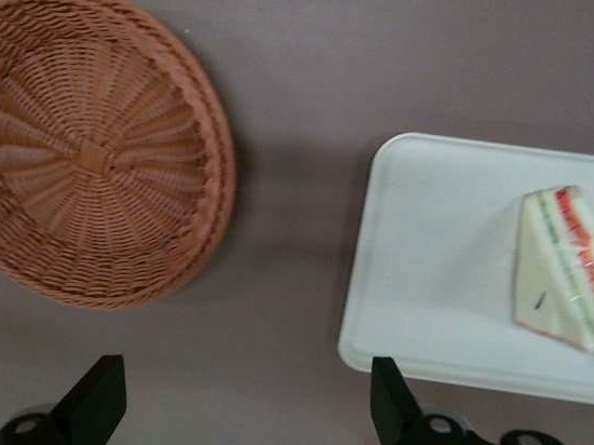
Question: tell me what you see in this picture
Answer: a round reddish-brown basket and a white tray sit on a plain grey surface, seen from above. a wedge-shaped sandwich is on the right side of the tray. two black gripper fingers poke in along the bottom edge.

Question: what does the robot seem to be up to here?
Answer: it looks like it's getting ready to move a piece of food between two containers.

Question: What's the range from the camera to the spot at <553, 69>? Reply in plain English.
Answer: About 37.2 cm.

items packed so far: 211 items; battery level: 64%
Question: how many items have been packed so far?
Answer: 211 items

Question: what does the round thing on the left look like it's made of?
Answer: woven wicker or something similar

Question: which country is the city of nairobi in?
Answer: nairobi is in kenya.

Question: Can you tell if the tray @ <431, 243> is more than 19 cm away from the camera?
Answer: yes

